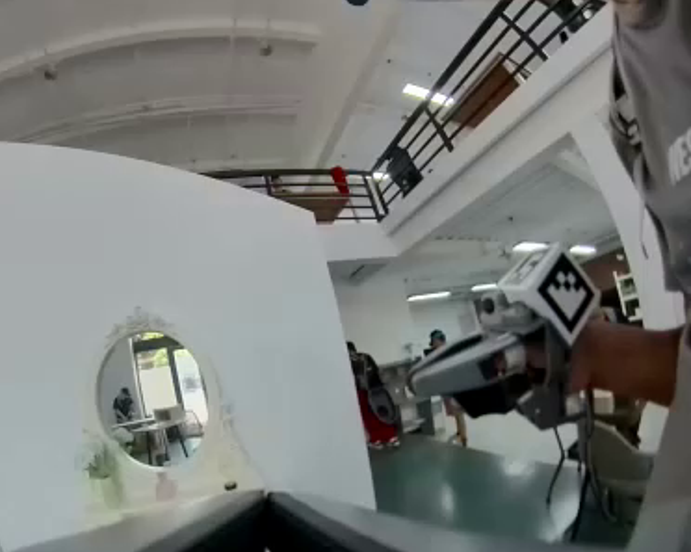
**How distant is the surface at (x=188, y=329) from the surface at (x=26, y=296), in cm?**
79 centimetres

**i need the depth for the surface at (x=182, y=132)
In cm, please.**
375 centimetres

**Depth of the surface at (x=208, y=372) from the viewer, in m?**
1.00 metres

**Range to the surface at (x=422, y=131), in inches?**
134 inches

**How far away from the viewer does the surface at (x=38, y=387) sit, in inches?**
25 inches

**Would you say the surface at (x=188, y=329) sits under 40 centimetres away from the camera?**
Nope

